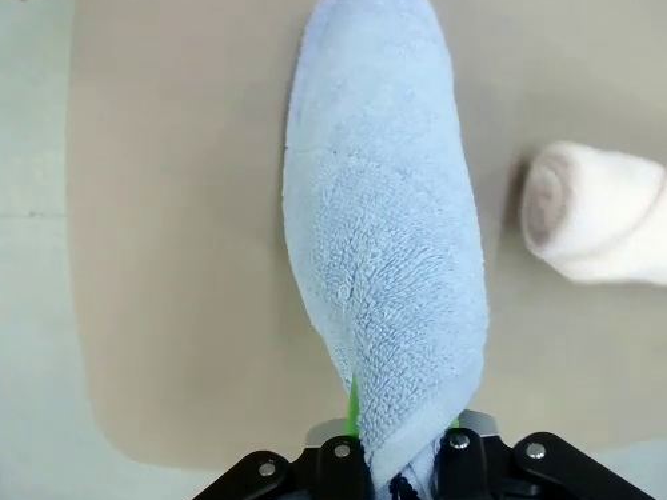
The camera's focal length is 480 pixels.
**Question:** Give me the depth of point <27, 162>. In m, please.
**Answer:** 1.094 meters

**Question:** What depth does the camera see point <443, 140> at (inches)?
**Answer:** 5.8 inches

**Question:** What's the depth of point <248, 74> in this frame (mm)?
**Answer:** 271 millimeters

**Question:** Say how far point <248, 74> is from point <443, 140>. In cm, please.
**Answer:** 16.6 centimeters

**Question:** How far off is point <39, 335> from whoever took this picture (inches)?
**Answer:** 47.7 inches

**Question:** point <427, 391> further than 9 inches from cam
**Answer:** no

